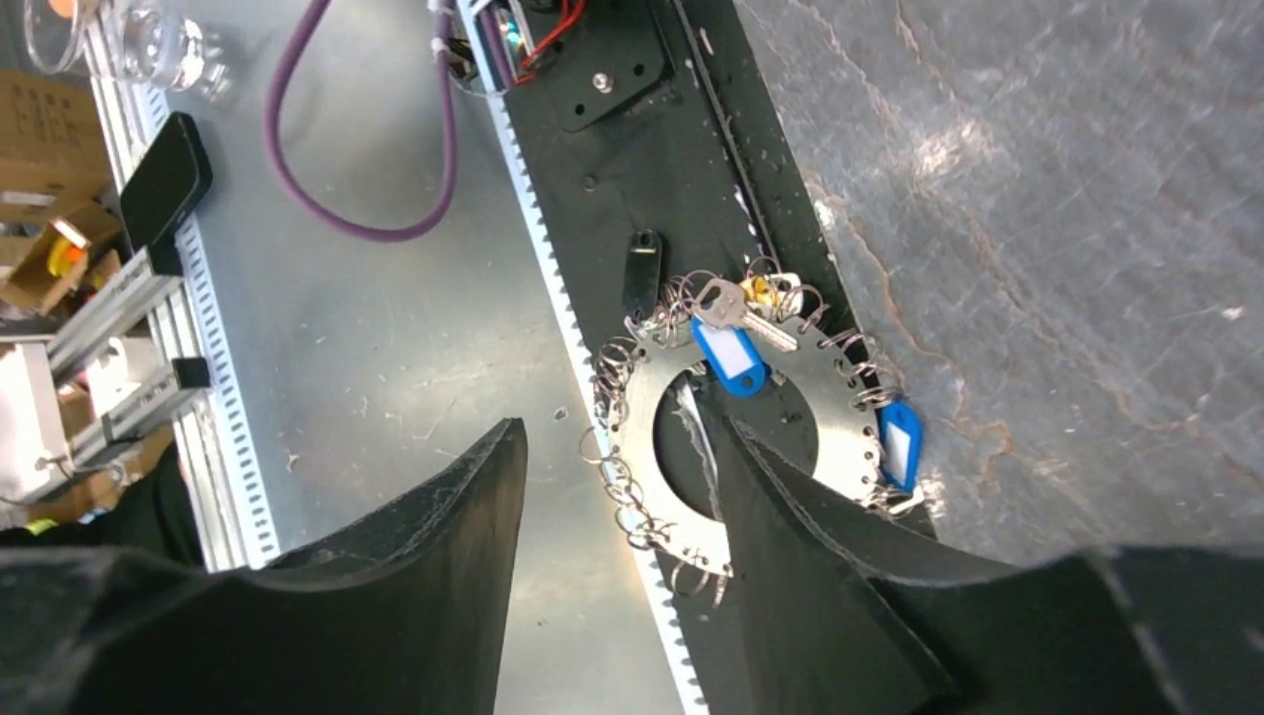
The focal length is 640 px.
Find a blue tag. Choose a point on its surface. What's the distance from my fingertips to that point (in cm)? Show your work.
Where the fingertips would meet: pixel (620, 435), depth ~ 14.9 cm
Blue tag: pixel (898, 417), depth ~ 28.6 cm
Ahead = object depth - fingertip depth = 28.6 - 14.9 = 13.7 cm
Right of the fingertips ~ 12.2 cm
Down from the fingertips ~ 0.9 cm
Distance = sqrt(ahead**2 + right**2 + down**2) = sqrt(13.7**2 + 12.2**2 + 0.9**2) = 18.4 cm
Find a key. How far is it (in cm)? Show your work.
Location: (722, 312)
Opposite edges: (700, 293), (797, 342)
Size in pixels = sqrt((797 - 700)**2 + (342 - 293)**2) = 109 px
True size ~ 5.5 cm
Distance from the camera = focal length * true size / size in pixels = 640 * 5.5 / 109 = 32.3 cm
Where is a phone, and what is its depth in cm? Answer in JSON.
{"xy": [169, 185], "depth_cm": 56.7}
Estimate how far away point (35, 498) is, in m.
0.709
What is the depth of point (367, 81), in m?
0.450
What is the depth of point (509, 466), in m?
0.129
